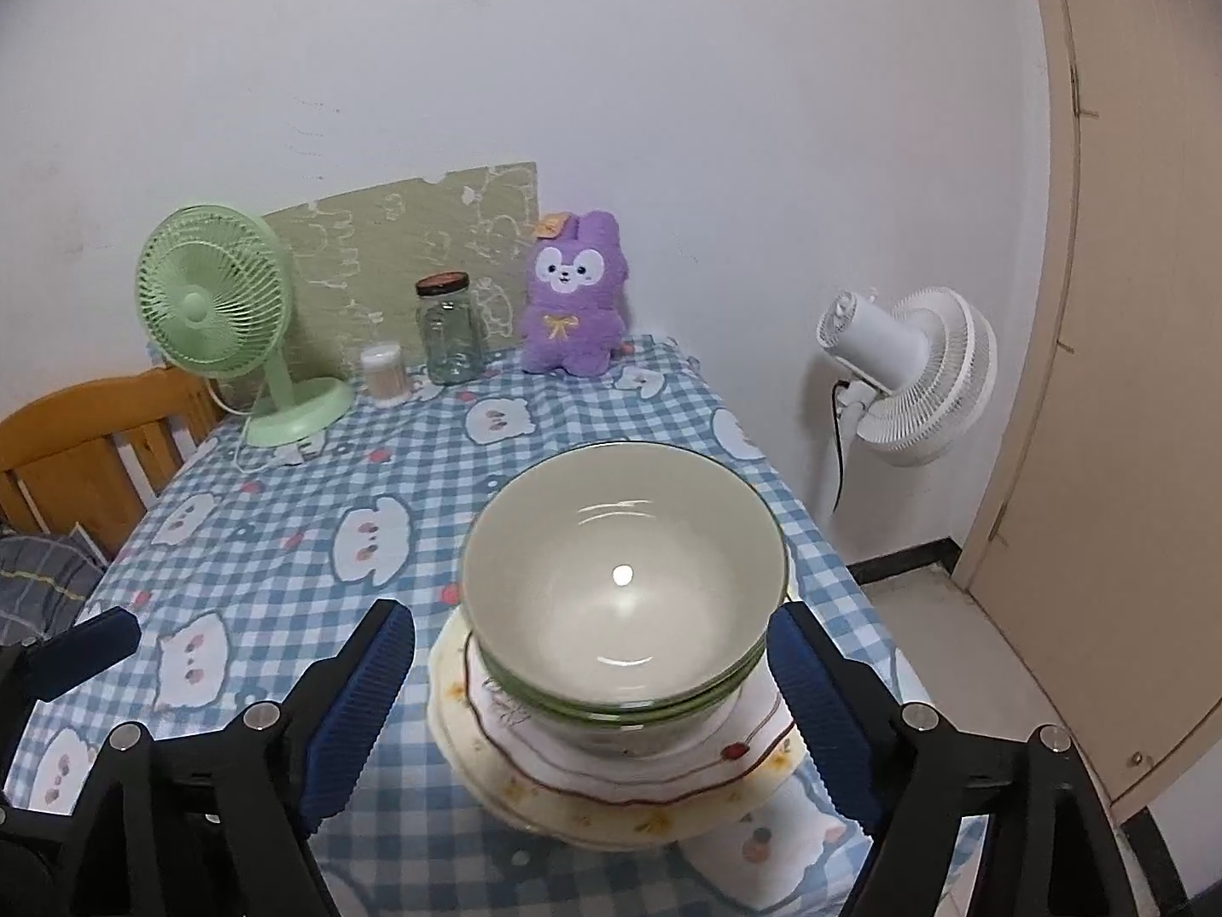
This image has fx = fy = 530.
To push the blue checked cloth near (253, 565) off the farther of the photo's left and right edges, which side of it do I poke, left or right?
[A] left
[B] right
[A]
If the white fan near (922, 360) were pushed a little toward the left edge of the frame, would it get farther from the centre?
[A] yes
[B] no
[B]
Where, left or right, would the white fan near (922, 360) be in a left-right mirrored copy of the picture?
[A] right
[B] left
[B]
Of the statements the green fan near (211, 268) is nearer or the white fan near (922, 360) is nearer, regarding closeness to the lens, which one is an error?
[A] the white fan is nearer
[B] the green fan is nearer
[A]
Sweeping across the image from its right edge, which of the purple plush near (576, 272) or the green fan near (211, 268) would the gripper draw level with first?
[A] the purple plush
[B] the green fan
[A]
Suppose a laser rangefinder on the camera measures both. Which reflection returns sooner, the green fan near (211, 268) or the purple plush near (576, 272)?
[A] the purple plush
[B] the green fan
[B]
